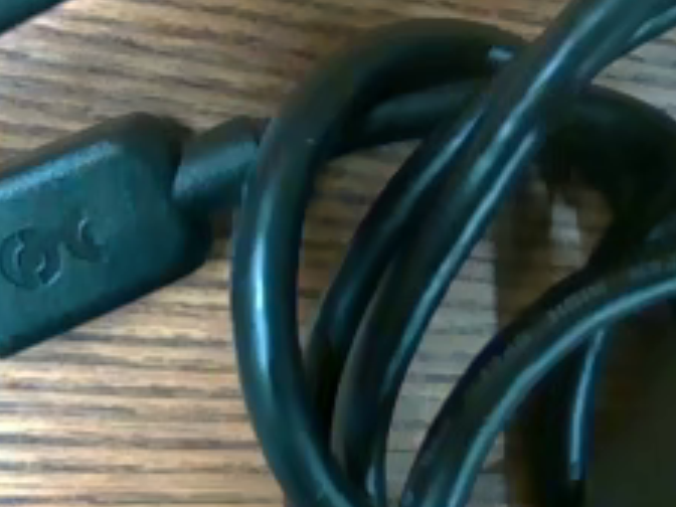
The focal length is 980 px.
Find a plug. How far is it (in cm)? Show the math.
Pixel: (70, 233)
Edges: (40, 150), (113, 309)
Apparent size = √((113 - 40)² + (309 - 150)²) = 175 px
Real size ≈ 1.5 cm
Distance = focal length × real size / apparent size = 980 × 1.5 / 175 = 8.4 cm
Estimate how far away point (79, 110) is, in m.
0.088
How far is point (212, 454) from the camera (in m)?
0.099
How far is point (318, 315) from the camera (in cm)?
9.2
